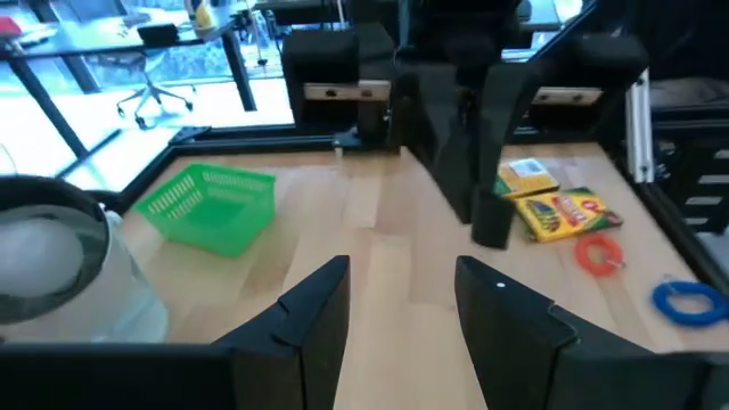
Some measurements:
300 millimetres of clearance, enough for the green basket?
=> yep
